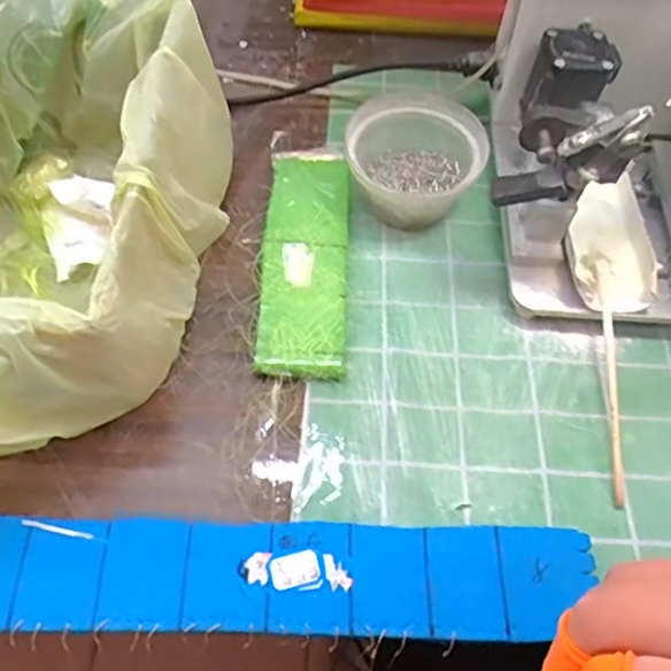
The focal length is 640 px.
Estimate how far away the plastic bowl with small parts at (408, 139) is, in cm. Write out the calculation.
Edge pixels: (345, 155), (489, 155)
Real size ~ 10.4 cm
Apparent size = 489 - 345 = 144 px
Depth = focal length * real size / apparent size = 640 * 10.4 / 144 = 46.2 cm
